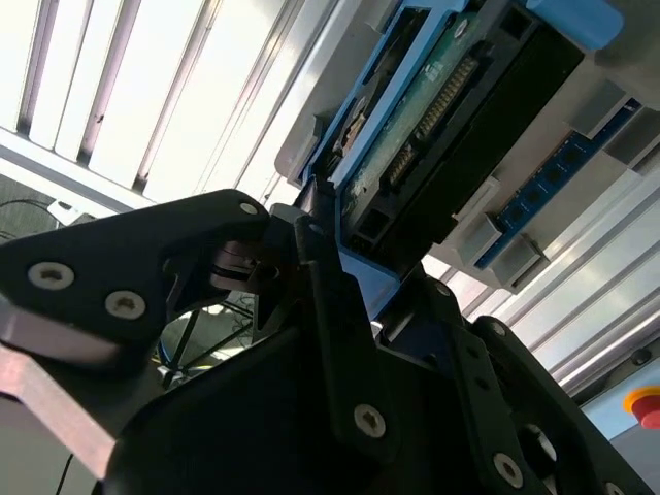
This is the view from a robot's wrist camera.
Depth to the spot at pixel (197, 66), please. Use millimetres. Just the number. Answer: 251
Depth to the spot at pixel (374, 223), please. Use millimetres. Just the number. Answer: 120
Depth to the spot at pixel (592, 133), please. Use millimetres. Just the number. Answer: 240
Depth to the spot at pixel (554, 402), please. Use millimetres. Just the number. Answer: 97
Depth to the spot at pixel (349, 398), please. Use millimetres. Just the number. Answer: 67
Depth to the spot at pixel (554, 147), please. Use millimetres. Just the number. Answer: 266
